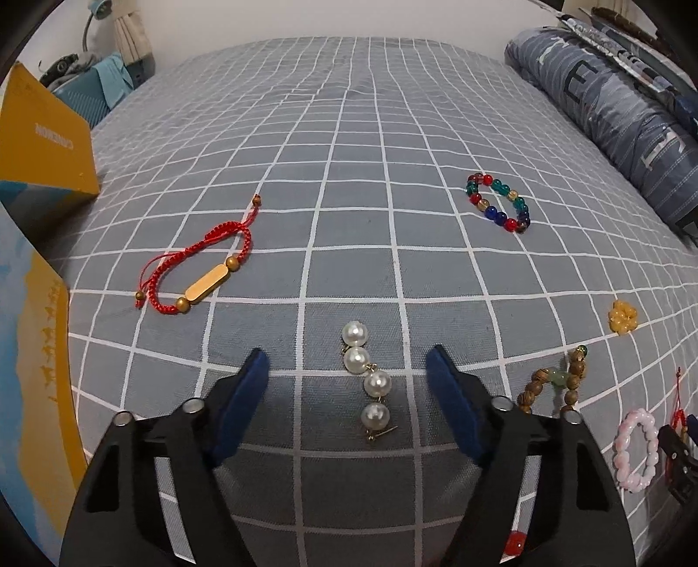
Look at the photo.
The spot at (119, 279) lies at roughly 0.139 meters from the camera.
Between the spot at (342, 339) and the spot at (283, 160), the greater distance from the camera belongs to the spot at (283, 160).
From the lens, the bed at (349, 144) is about 0.241 meters away.
